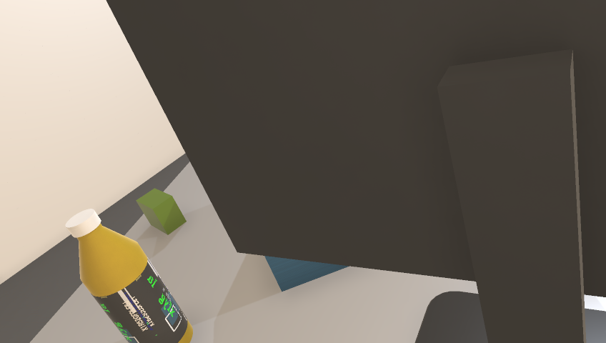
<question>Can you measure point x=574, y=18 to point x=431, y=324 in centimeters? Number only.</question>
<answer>31.4</answer>
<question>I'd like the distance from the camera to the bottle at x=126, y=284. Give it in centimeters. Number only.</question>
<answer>46.0</answer>
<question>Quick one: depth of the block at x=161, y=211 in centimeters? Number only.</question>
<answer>74.8</answer>
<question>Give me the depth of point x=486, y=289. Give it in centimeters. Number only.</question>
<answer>27.5</answer>
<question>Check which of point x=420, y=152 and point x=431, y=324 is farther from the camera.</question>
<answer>point x=431, y=324</answer>
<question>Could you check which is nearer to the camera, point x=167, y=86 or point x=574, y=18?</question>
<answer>point x=574, y=18</answer>
